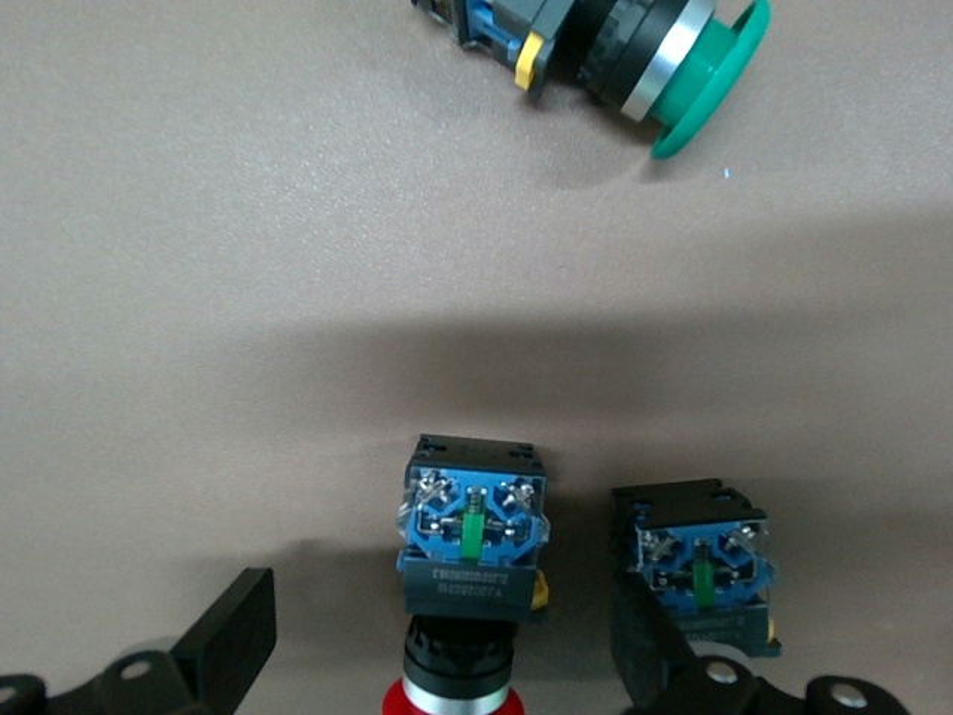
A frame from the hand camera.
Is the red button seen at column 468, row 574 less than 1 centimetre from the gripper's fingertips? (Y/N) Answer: N
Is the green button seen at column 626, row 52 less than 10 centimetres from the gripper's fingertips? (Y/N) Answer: N
